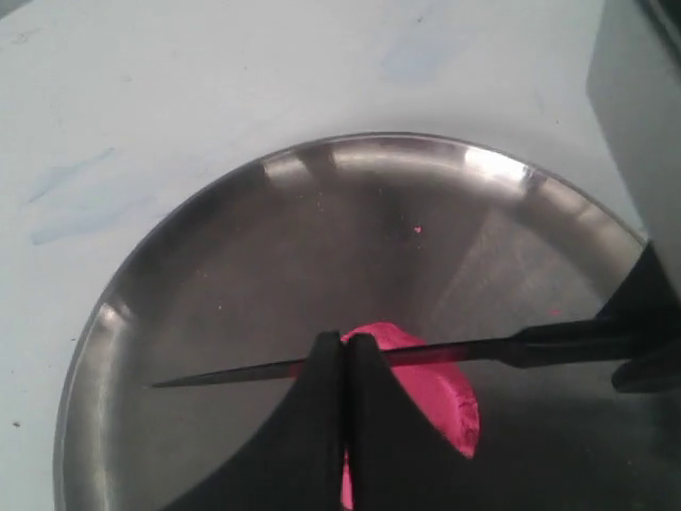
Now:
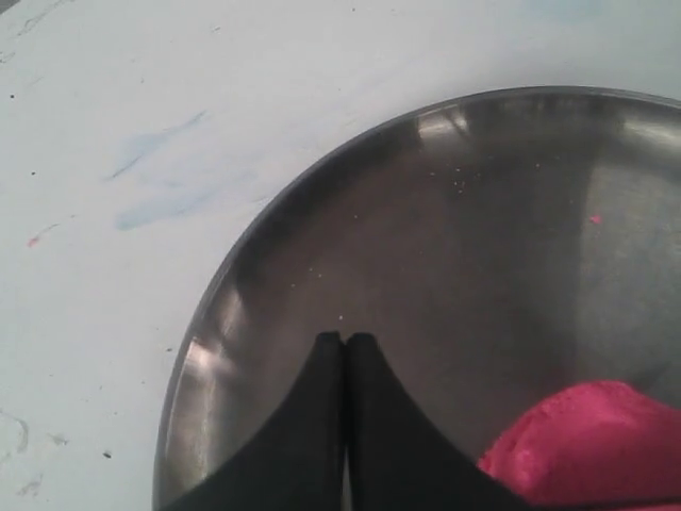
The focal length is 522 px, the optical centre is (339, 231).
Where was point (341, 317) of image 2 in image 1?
[220, 307]
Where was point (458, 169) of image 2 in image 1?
[320, 193]
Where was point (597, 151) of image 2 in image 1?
[421, 180]
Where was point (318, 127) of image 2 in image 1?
[214, 160]
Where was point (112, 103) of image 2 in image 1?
[33, 139]
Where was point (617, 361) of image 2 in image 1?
[423, 329]
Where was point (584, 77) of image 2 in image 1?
[422, 126]
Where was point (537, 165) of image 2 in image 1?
[379, 190]
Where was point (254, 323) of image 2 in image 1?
[148, 313]
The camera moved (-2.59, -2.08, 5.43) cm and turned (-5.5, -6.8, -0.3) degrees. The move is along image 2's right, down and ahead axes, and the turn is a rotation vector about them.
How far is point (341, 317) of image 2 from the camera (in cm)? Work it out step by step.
Match in image 1: (220, 307)
Lens distortion: small
With the camera's turn undone = (220, 307) rotated by (5.5, 6.8, 0.3) degrees = (284, 255)
Parallax in y = 255 − 317 = -62 px
Pixels from centre = 255 − 231 = 24 px
Depth = (focal length × move down − pixels from centre × move ahead) / parallax = (522 × (-2.08) − 24 × 5.43) / (-62) = (-1085.76 − 130.32) / (-62) = -1216.08 / (-62) = 19.6 cm
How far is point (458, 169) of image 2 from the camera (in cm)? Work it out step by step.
Match in image 1: (320, 193)
Lens distortion: small
With the camera's turn undone = (320, 193) rotated by (5.5, 6.8, 0.3) degrees = (383, 142)
Parallax in x = 383 − 458 = -75 px
Pixels from centre = 383 − 339 = 44 px
Depth = (focal length × move right − pixels from centre × move ahead) / parallax = (522 × (-2.59) − 44 × 5.43) / (-75) = (-1351.98 − 238.92) / (-75) = -1590.9 / (-75) = 21.2 cm
